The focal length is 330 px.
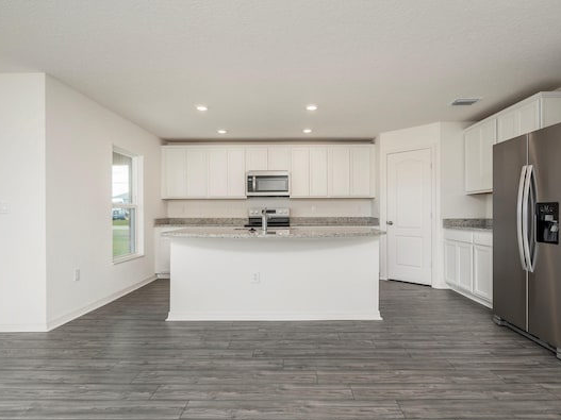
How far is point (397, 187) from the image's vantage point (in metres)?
5.28

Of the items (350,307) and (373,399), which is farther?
(350,307)

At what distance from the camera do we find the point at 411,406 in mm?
1881

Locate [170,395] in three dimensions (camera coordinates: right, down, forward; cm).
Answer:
(-67, 114, 207)

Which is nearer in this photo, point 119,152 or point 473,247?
point 473,247

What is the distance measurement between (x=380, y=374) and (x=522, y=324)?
60.1 inches

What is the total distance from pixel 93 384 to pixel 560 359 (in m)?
3.34

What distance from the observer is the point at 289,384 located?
2.16 meters

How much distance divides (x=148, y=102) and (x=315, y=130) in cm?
248

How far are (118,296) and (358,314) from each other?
3115mm

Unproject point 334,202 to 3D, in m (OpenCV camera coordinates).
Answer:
(1.03, -0.14, 6.15)

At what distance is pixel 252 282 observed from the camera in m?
3.55

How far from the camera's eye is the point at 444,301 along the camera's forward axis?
4.08 meters

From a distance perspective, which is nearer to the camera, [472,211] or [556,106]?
[556,106]

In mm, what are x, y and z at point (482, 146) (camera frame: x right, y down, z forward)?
(2669, -841, 4246)

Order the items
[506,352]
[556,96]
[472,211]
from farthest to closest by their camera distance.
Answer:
[472,211] → [556,96] → [506,352]

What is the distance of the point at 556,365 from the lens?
7.67ft

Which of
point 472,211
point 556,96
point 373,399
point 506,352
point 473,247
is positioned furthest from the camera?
point 472,211

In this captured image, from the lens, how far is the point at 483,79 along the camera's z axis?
318 cm

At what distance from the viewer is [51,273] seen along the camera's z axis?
3270 millimetres

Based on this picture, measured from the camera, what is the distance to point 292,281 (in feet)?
11.6

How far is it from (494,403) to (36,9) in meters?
3.71

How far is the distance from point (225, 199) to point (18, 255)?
11.0 ft
